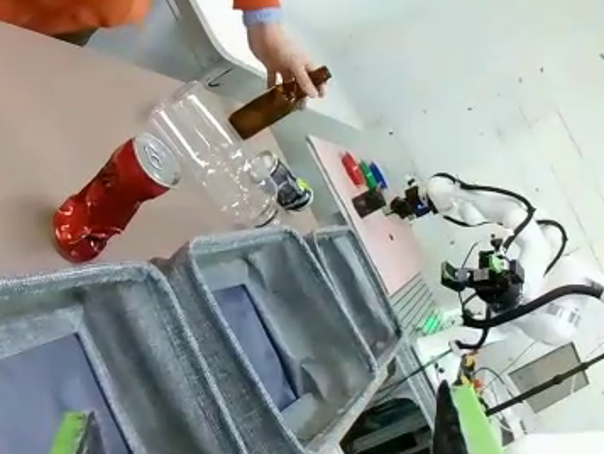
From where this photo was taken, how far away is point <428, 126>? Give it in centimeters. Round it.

Roughly 339 cm.

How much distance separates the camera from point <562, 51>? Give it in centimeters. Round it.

About 313 cm.

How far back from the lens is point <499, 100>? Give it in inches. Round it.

128 in from the camera.

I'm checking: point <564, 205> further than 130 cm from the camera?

yep

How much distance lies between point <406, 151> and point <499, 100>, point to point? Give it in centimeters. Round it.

61 cm

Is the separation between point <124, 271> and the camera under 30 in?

yep

